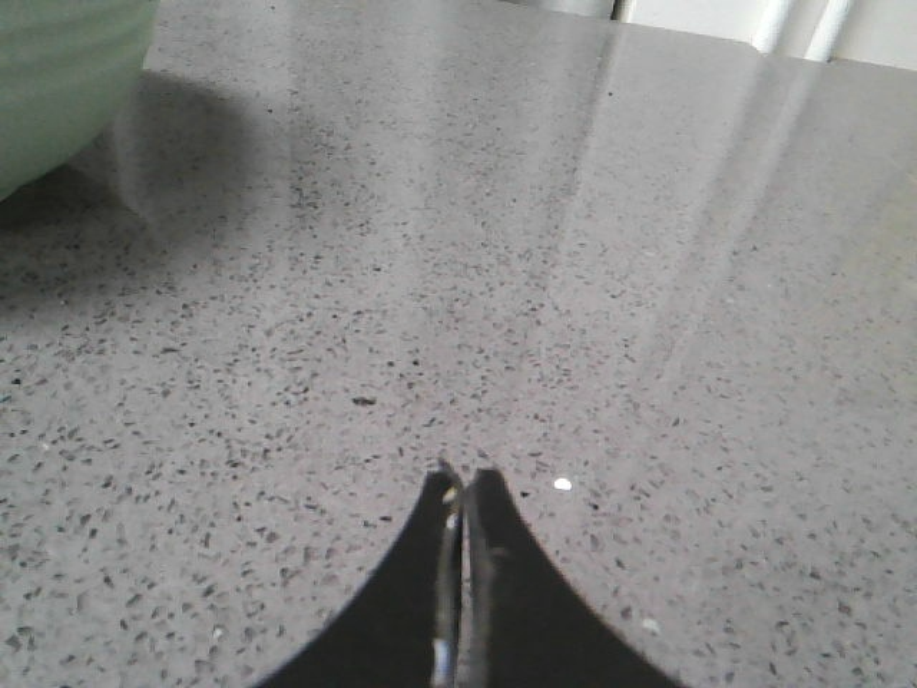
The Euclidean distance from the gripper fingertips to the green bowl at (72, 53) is 15.9cm.
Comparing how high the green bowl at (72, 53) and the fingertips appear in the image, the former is higher.
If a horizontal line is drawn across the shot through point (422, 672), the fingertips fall above it.
